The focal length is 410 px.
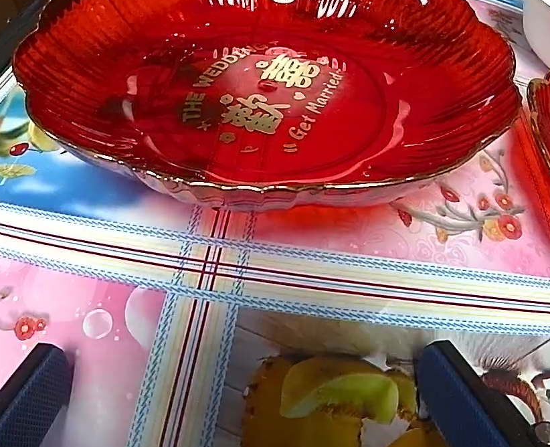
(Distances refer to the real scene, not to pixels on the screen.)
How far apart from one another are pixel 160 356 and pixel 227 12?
0.603ft

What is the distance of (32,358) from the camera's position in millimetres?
90

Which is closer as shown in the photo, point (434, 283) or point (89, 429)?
point (89, 429)

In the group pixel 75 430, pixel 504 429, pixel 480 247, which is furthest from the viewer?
pixel 480 247

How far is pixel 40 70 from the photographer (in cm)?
13.5

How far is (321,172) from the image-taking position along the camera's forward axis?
0.157 meters

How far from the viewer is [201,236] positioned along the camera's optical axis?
0.137m

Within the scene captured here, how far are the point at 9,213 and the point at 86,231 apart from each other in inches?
1.47

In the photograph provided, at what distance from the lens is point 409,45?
0.623 ft

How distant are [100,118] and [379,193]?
0.120 metres

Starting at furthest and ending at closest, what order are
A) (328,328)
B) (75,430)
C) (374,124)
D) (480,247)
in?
1. (374,124)
2. (480,247)
3. (328,328)
4. (75,430)

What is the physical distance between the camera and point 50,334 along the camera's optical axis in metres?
0.111

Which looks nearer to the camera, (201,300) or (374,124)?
(201,300)

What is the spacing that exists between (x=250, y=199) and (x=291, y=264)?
37 millimetres

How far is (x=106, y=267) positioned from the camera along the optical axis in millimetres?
127

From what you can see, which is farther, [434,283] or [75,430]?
[434,283]

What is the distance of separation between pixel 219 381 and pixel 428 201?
0.331 feet

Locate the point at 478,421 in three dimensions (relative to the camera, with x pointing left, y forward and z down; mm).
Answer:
(-45, 74, 42)

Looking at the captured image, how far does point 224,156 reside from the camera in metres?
0.158

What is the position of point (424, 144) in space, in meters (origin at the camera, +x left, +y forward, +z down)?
(-0.062, 0.160, -0.032)

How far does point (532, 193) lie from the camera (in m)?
0.161

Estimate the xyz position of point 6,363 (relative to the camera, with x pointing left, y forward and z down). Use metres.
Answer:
(0.083, 0.103, 0.044)
